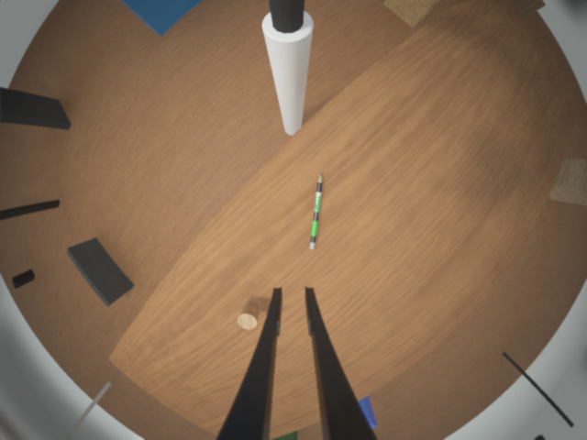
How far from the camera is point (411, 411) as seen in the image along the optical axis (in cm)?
163.7

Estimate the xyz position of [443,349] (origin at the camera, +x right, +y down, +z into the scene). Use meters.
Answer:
(1.310, 1.134, 1.462)

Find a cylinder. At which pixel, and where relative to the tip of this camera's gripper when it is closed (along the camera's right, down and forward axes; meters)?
(249, 313), offset (-0.071, 0.120, 0.251)

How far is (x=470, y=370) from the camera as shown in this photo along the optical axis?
154.7cm

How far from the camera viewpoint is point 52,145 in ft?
3.810

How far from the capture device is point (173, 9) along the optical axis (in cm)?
89.7

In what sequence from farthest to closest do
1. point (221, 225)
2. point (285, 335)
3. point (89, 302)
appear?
point (89, 302) > point (285, 335) > point (221, 225)

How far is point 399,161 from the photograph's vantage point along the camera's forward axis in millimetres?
356

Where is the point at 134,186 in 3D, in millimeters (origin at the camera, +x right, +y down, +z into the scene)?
(-1047, -220, 1236)

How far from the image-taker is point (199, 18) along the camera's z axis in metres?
1.026

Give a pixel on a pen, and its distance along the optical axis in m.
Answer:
(315, 213), 0.365 m

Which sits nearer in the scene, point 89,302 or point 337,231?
point 337,231

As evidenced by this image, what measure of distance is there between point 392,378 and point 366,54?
1560 mm

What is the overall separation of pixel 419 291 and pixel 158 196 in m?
1.421

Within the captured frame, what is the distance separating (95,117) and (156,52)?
0.673 m

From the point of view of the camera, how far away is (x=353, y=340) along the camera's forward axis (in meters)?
0.420

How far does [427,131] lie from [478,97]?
0.604 ft

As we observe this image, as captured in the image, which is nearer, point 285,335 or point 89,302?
point 285,335

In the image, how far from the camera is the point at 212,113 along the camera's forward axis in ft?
3.807
